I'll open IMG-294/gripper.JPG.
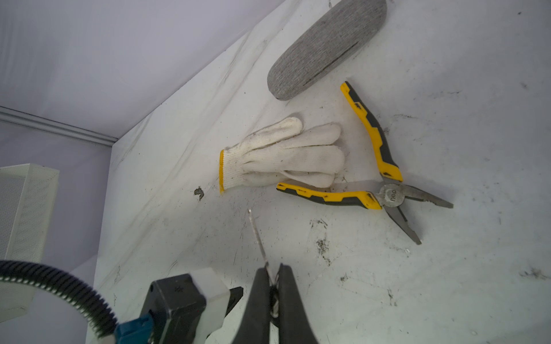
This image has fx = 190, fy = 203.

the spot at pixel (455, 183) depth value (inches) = 7
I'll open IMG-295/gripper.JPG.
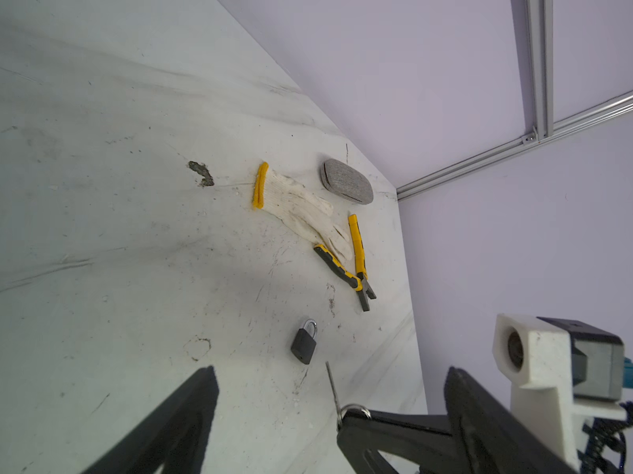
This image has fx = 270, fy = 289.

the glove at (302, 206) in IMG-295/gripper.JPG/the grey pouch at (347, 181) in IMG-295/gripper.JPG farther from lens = grey pouch
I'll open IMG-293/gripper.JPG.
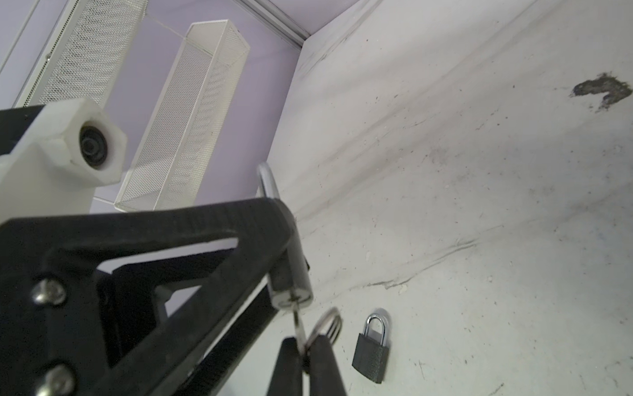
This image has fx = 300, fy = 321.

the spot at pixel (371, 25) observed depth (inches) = 19
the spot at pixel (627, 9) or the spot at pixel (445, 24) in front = spot at pixel (627, 9)
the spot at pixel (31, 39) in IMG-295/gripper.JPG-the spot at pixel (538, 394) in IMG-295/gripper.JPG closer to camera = spot at pixel (538, 394) in IMG-295/gripper.JPG
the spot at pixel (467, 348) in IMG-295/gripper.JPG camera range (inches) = 25
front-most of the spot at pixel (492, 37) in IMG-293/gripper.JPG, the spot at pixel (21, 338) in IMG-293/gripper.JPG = spot at pixel (21, 338) in IMG-293/gripper.JPG
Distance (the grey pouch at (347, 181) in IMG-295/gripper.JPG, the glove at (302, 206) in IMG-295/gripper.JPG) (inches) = 5
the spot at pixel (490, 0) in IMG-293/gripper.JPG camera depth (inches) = 12
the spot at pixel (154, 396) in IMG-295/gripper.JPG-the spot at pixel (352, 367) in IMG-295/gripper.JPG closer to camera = spot at pixel (154, 396) in IMG-295/gripper.JPG
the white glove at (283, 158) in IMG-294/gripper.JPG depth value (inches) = 10
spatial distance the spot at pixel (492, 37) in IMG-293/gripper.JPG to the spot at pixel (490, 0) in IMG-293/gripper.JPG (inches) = 2
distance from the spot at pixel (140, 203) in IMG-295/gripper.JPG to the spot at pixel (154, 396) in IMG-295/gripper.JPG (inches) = 6
